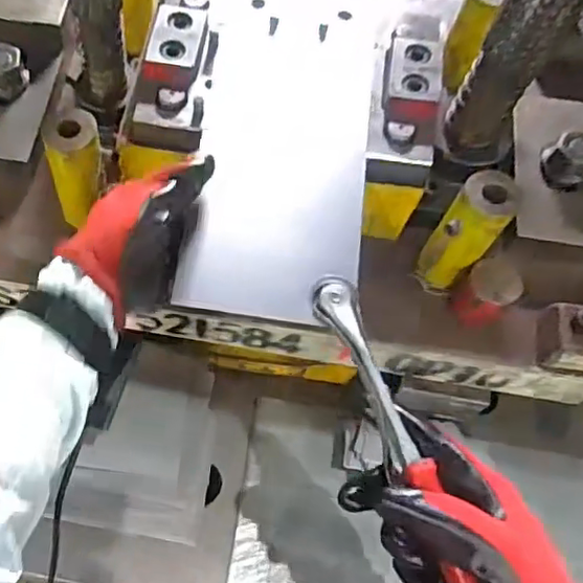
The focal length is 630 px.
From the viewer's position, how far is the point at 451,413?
59.2 cm

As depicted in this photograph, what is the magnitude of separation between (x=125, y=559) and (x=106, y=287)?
0.275 m

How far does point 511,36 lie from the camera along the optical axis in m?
0.477

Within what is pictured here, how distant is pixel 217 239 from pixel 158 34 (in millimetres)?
180

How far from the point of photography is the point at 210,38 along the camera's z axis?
0.526 meters

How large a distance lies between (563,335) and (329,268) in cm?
19.5

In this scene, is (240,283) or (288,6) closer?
(240,283)

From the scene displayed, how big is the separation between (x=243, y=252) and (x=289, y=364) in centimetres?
17.8

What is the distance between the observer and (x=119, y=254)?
0.384m

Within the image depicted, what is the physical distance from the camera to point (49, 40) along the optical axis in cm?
58.3

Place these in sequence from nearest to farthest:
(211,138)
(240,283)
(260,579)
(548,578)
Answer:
(548,578), (240,283), (211,138), (260,579)

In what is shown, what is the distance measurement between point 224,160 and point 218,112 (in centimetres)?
4.5

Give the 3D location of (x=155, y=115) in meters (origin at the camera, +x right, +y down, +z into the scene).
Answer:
(-0.104, -0.127, 0.482)

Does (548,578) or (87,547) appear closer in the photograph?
(548,578)

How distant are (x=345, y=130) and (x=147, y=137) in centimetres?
14.7

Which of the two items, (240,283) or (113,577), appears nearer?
(240,283)

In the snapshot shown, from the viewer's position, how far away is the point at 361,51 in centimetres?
54.4

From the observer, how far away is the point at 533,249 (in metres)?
0.589

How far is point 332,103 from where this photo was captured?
521 millimetres

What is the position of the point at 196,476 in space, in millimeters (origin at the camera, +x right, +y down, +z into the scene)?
(-88, 171, 560)

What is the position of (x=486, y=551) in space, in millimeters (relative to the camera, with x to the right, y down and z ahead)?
(93, 128, 316)

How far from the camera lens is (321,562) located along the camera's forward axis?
550mm

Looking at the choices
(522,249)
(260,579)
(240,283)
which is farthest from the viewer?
(522,249)
